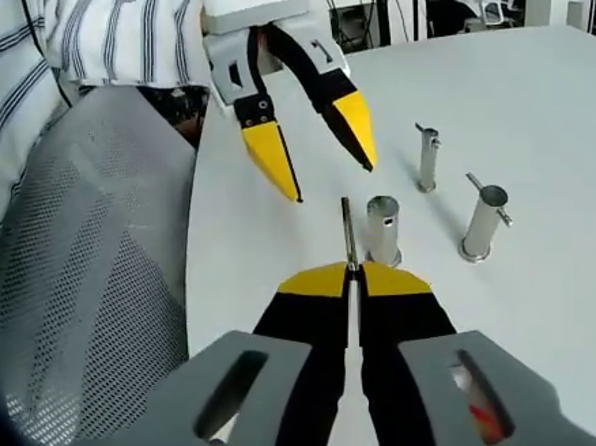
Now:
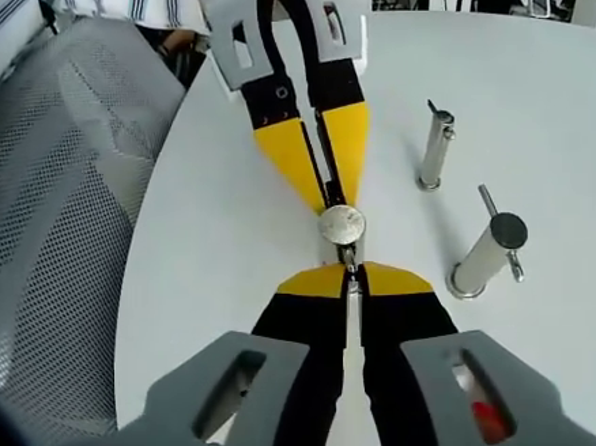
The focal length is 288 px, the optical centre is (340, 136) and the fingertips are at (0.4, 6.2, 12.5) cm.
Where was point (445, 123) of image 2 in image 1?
[432, 136]
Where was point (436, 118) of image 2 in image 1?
[424, 135]
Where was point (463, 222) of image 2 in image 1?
[460, 208]
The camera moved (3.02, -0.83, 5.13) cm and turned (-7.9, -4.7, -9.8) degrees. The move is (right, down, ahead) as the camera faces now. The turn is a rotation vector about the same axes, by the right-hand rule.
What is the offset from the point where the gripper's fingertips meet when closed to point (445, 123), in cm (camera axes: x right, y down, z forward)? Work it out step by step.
In image 1: (432, 136)
Lens distortion: small
Without the rotation = (432, 136) rotated by (7.9, 4.7, 9.8) degrees = (461, 114)
Parallax in x = 461 - 445 = 16 px
Pixels from centre = 461 - 340 = 121 px
Depth = (focal length * move right - pixels from centre * move ahead) / parallax = (288 * 3.02 - 121 * 5.13) / 16 = (869.76 - 620.73) / 16 = 249.03 / 16 = 15.6 cm
Right of the camera ~ 6.0 cm
Down from the camera ~ -0.7 cm
Offset = (right, down, depth) - fingertips = (6.0, -0.7, 15.6) - (0.4, 6.2, 12.5) = (5.6, -6.9, 3.1) cm
Would closing now pinch that exact spot? no
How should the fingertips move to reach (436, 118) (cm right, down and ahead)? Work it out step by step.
In image 1: (424, 135)
Lens distortion: small
Without the rotation = (424, 135) rotated by (7.9, 4.7, 9.8) degrees = (453, 112)
Parallax in x = 453 - 436 = 17 px
Pixels from centre = 453 - 340 = 113 px
Depth = (focal length * move right - pixels from centre * move ahead) / parallax = (288 * 3.02 - 113 * 5.13) / 17 = (869.76 - 579.69) / 17 = 290.07 / 17 = 17.1 cm
Right of the camera ~ 5.9 cm
Down from the camera ~ -1.1 cm
Offset = (right, down, depth) - fingertips = (5.9, -1.1, 17.1) - (0.4, 6.2, 12.5) = (5.5, -7.3, 4.6) cm
Would closing now pinch that exact spot? no
